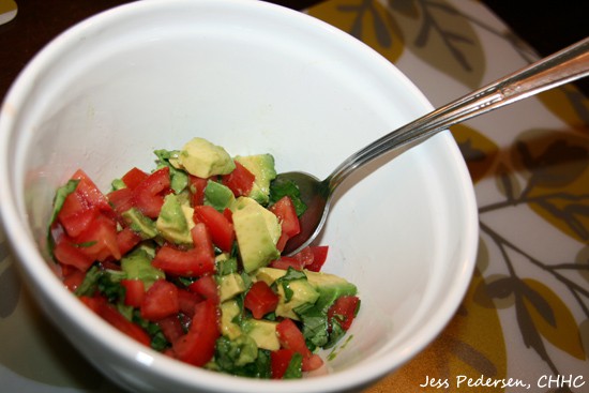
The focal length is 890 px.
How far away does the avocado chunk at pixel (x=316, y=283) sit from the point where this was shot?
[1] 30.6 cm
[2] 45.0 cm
[1]
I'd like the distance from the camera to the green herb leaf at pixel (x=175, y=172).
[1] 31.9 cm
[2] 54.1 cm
[1]
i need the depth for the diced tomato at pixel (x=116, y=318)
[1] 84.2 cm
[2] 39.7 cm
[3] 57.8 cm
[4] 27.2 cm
[4]
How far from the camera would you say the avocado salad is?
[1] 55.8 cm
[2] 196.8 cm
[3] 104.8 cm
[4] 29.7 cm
[4]
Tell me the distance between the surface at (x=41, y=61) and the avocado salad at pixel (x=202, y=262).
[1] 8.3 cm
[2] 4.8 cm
[1]
